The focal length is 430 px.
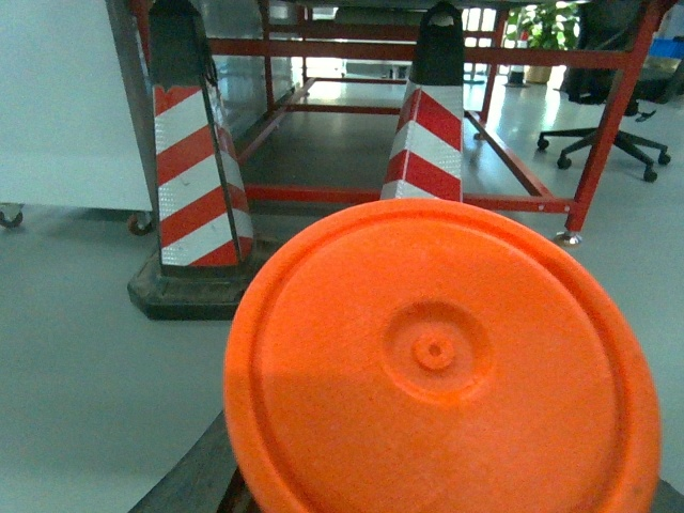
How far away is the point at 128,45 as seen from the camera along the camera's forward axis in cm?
110.3

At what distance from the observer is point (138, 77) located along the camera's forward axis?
3.786 feet

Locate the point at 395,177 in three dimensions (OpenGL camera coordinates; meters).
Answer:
(0.109, 0.206, -1.006)

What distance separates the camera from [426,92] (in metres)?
0.91

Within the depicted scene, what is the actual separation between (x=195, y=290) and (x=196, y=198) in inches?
8.55

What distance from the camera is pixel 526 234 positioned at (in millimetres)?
68

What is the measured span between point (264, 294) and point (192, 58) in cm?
93.7

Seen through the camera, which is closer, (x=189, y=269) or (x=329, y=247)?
(x=329, y=247)

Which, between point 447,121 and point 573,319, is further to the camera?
point 447,121

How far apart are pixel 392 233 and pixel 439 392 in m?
0.03

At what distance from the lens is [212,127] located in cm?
90.8

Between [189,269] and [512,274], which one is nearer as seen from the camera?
[512,274]

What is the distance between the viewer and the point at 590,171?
4.191 ft

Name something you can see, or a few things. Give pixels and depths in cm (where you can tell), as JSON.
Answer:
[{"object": "white wheeled cabinet", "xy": [63, 117]}, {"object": "large orange round capacitor", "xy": [432, 352], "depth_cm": 6.9}]

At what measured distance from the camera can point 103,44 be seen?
1059 mm

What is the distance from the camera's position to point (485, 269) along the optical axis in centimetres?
6.8

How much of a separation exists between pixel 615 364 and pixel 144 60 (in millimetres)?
1344

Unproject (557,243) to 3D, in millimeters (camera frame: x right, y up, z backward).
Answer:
(672, 74, -1384)
